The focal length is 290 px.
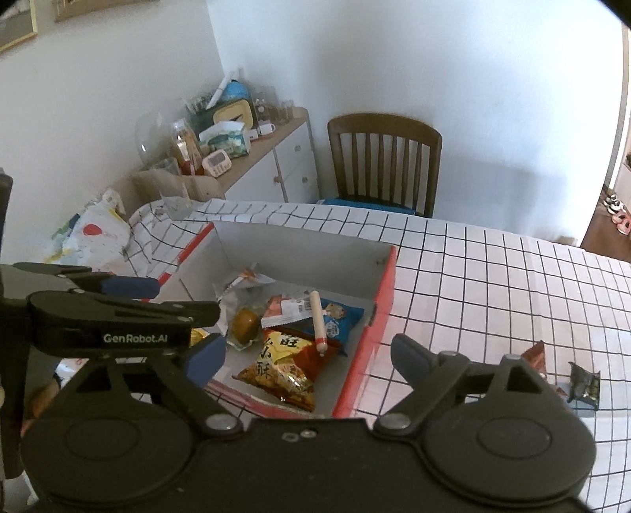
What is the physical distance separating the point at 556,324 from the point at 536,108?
0.85 meters

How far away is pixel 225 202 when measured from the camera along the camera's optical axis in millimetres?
660

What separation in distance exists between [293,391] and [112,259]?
454 millimetres

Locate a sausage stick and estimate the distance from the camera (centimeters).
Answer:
[317, 322], 31.6 centimeters

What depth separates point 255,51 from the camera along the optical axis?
2.949 feet

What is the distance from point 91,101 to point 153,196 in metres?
0.36

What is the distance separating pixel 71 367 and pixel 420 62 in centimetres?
118.0

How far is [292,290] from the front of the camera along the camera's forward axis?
43.4cm

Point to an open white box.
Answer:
(299,252)

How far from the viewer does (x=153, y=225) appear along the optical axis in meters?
0.59

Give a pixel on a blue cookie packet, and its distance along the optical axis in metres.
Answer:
(338, 315), 0.348 metres

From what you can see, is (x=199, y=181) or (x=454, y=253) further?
(x=199, y=181)

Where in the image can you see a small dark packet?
(585, 381)

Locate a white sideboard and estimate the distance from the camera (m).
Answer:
(272,161), 0.869 m

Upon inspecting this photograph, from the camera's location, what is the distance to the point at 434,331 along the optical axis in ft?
1.14

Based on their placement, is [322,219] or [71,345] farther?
[322,219]

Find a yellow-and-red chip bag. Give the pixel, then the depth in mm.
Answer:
[284,367], 287 mm

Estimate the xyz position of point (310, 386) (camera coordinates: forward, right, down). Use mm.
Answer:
(285, 1, 121)

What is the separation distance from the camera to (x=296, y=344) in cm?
30.2

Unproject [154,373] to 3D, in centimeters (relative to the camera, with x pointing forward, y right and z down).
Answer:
(7.3, -4.5, 3.1)

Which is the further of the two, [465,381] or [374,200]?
[374,200]

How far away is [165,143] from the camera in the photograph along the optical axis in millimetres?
707

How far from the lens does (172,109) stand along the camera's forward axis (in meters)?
0.72
